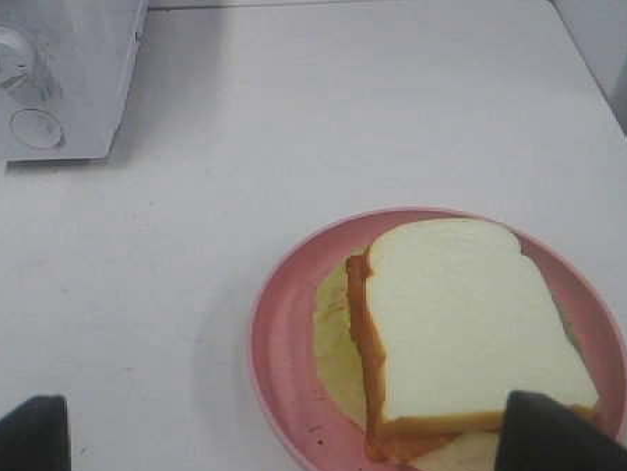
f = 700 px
[request] Wider than 2.2 centimeters? I mean the round button @ [37, 129].
[reply] Yes.
[request] The round button @ [37, 129] or the pink plate, farther from camera?
[reply] Of the pair the round button @ [37, 129] and the pink plate, the one farther out is the round button.
